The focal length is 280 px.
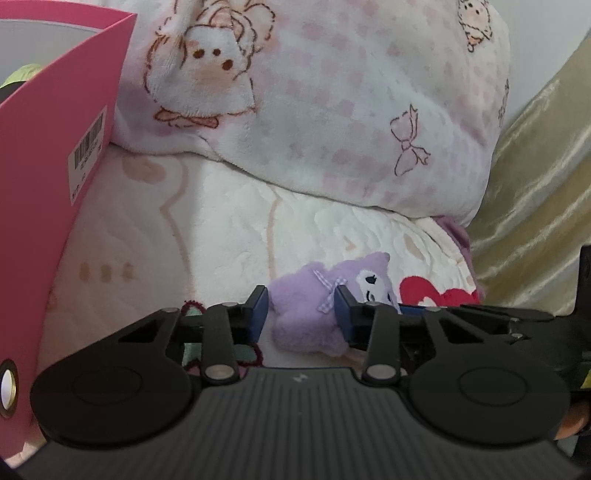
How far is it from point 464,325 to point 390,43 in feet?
0.841

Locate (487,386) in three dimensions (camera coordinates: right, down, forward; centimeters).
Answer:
(4.4, 3.7, 4.5)

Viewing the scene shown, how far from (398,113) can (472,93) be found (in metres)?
0.138

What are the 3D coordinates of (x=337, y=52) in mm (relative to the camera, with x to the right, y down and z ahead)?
(34, -152, 203)

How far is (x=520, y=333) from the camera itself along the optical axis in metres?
0.119

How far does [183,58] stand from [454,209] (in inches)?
14.57

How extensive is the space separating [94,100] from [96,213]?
72mm

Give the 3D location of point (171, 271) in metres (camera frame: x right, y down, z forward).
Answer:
(-0.074, 0.025, 0.146)

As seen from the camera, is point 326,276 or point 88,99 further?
point 326,276

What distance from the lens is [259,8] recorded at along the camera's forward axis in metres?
0.167

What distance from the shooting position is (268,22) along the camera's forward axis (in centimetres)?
17.4

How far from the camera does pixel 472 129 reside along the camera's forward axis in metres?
0.293

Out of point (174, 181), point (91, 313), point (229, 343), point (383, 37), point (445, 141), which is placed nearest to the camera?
point (229, 343)

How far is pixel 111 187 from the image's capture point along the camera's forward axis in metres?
0.151

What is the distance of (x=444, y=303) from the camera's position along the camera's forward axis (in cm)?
27.5

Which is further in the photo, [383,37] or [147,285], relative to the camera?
[383,37]

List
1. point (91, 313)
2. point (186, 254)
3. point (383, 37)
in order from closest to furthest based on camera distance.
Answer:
point (91, 313)
point (186, 254)
point (383, 37)

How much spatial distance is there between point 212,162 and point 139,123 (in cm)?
6.8

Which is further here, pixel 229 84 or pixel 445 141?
pixel 445 141

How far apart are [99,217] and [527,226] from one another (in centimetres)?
81.5

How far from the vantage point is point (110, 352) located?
57 millimetres

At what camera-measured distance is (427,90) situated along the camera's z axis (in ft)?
0.826

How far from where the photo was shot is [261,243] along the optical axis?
19.4 centimetres
